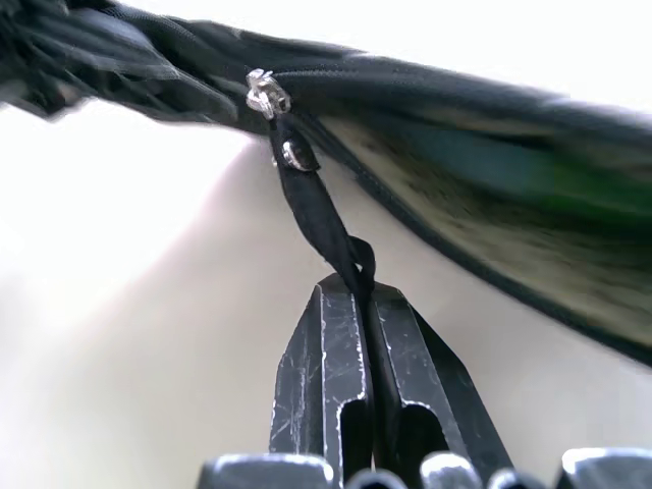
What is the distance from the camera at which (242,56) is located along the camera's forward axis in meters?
0.097

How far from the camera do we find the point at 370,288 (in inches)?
3.13

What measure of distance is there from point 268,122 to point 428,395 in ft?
0.231

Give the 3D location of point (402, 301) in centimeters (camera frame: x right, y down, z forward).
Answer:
(1.5, 1.1, 7.5)

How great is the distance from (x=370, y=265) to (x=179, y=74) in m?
0.075

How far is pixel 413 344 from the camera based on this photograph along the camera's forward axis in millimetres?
66

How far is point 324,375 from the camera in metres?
0.060

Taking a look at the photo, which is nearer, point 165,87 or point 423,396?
point 423,396

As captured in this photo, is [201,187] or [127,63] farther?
[201,187]

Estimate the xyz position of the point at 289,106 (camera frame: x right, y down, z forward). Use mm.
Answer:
(-7, -32, 93)

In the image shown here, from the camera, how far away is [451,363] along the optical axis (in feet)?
0.212

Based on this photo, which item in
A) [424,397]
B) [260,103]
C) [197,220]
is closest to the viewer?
[424,397]

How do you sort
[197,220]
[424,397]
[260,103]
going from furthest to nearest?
[197,220] > [260,103] > [424,397]

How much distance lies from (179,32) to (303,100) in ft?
0.142

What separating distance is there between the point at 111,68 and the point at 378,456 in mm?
118

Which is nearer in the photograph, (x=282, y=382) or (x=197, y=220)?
(x=282, y=382)

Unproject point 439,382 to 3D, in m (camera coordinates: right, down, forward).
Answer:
(0.018, 0.021, 0.061)

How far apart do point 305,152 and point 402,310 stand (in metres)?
0.041

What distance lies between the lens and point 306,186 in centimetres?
8.8

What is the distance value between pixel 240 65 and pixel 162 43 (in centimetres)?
2.9

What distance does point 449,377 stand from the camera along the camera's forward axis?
62 mm

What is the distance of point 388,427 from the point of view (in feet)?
0.201

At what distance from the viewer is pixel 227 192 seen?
0.575ft
